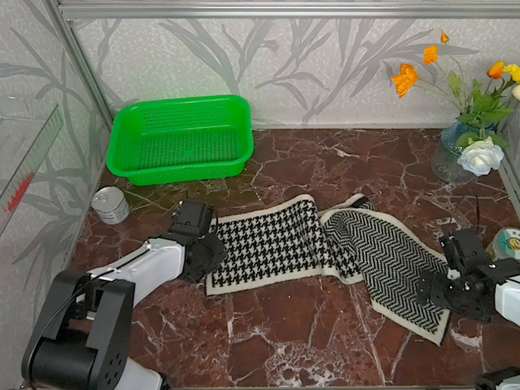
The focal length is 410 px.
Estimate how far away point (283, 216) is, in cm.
102.1
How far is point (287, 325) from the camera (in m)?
0.865
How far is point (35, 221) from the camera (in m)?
0.910
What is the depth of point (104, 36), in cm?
103.6
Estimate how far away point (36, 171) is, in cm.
72.6
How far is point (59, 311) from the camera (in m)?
0.461
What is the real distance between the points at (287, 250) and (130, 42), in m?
0.665
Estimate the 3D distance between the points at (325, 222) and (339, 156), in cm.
26.8
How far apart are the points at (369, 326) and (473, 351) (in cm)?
21.4
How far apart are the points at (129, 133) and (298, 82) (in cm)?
50.4
